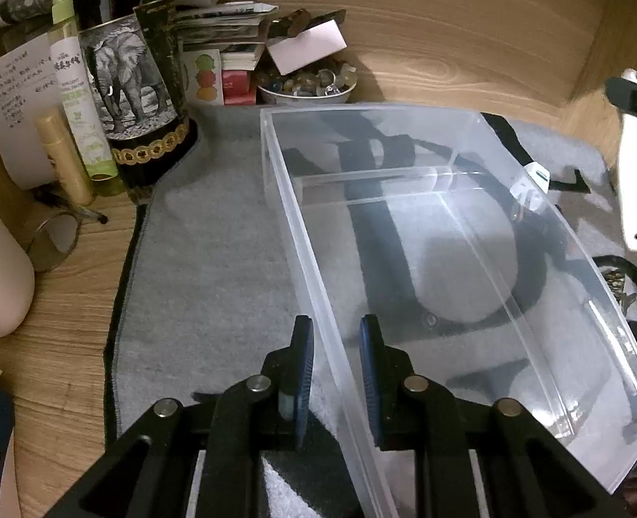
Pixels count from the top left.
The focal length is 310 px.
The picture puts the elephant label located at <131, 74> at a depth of 13.8 centimetres.
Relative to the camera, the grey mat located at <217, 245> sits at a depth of 20.3 centimetres.
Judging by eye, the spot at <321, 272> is 19.6 centimetres from the camera.
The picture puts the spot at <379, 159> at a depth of 21.6 centimetres.
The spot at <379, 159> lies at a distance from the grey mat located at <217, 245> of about 13.2 centimetres.
